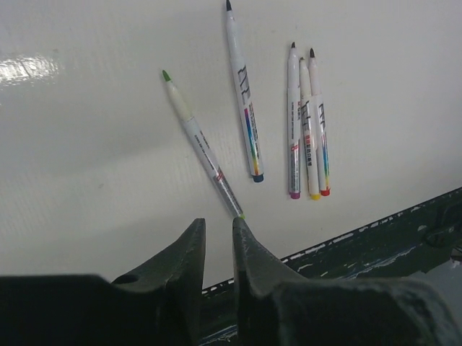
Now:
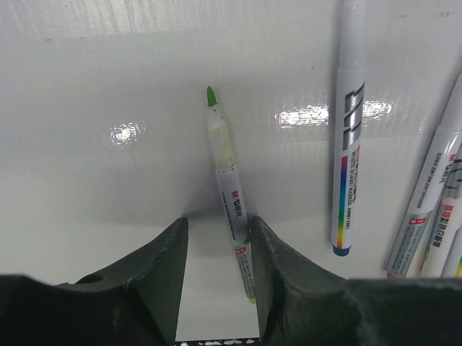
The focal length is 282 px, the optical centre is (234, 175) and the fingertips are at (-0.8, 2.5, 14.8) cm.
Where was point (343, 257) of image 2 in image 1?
[261, 183]
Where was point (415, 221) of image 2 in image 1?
[293, 148]
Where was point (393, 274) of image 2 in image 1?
[293, 192]
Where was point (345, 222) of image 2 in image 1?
[256, 154]
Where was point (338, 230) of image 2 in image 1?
[253, 161]
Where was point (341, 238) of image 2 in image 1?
[256, 166]
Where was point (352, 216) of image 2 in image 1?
[259, 148]
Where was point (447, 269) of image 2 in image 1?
[320, 181]
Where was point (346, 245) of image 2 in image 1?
[260, 172]
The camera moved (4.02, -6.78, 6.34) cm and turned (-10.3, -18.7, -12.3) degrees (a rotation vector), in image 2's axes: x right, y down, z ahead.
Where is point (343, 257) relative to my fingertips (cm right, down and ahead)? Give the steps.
Match in image 1: (261, 183)
Lens distortion: small
Corrected for the turn = (261, 183) rotated by (10.3, 18.7, 12.3) degrees = (364, 147)
Parallax in y = 147 − 257 = -110 px
Pixels from centre = 147 − 175 = -28 px
Depth = (focal length × move down − pixels from centre × move ahead) ÷ parallax = (282 × (-6.78) − (-28) × 6.34) ÷ (-110) = (-1911.96 − (-177.52)) ÷ (-110) = -1734.44 ÷ (-110) = 15.8 cm
Right of the camera = (x − centre x) × depth ÷ focal length = (343 − 234) × 15.8 ÷ 282 = 6.1 cm
Down from the camera = (y − centre y) × depth ÷ focal length = (257 − 175) × 15.8 ÷ 282 = 4.6 cm
Offset = (right, down, depth) − fingertips = (6.1, 4.6, 15.8) − (-0.8, 2.5, 14.8) = (6.9, 2.1, 1.0) cm
Would the fingertips close on that exact spot? no
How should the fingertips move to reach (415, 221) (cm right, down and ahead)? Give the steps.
Match in image 1: (293, 148)
Lens distortion: small
Corrected for the turn = (293, 148) rotated by (10.3, 18.7, 12.3) degrees = (415, 114)
Parallax in y = 114 − 221 = -107 px
Pixels from centre = 114 − 175 = -61 px
Depth = (focal length × move down − pixels from centre × move ahead) ÷ parallax = (282 × (-6.78) − (-61) × 6.34) ÷ (-107) = (-1911.96 − (-386.74)) ÷ (-107) = -1525.22 ÷ (-107) = 14.3 cm
Right of the camera = (x − centre x) × depth ÷ focal length = (415 − 234) × 14.3 ÷ 282 = 9.2 cm
Down from the camera = (y − centre y) × depth ÷ focal length = (221 − 175) × 14.3 ÷ 282 = 2.3 cm
Offset = (right, down, depth) − fingertips = (9.2, 2.3, 14.3) − (-0.8, 2.5, 14.8) = (10.0, -0.2, -0.5) cm
Would the fingertips close on that exact spot? no
